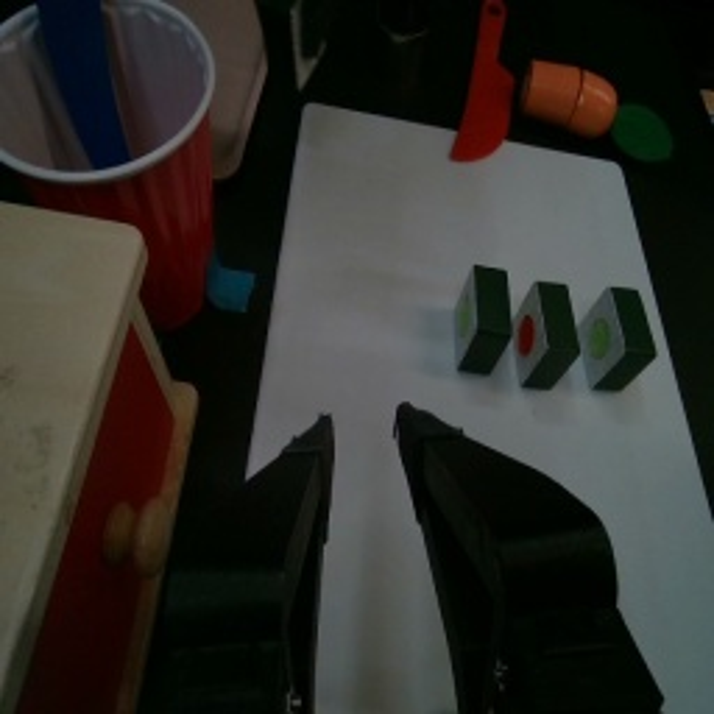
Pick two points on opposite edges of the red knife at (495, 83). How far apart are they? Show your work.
True size ≈ 3.8 cm
Opposite edges: (472, 79), (515, 88)
Size in the image = sqrt((515 - 472)^2 + (88 - 79)^2) = 44 px
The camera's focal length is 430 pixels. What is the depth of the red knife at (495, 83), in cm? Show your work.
Distance from the camera = focal length * true size / size in the image = 430 * 3.8 / 44 = 37.1 cm
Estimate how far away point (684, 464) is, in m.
0.249
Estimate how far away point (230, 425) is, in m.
0.233
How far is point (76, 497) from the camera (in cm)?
12.5
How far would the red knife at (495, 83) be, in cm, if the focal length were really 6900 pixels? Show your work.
Distance from the camera = focal length * true size / size in the image = 6900 * 3.8 / 44 = 595.9 cm
